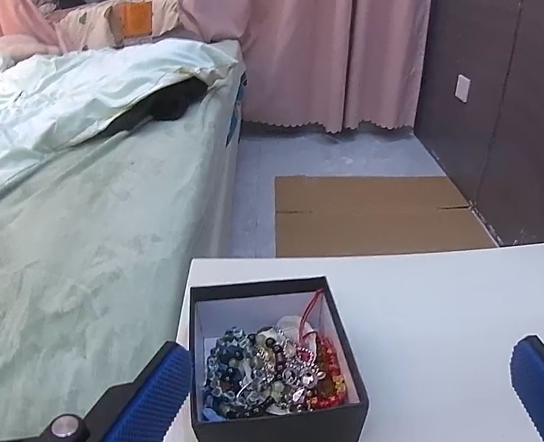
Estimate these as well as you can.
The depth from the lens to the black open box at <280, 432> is 8.6 in.
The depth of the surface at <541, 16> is 32.0 in.
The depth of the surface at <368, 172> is 61.1 in.
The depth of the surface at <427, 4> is 57.9 in.
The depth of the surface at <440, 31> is 57.6 in.
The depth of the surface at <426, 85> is 65.7 in.
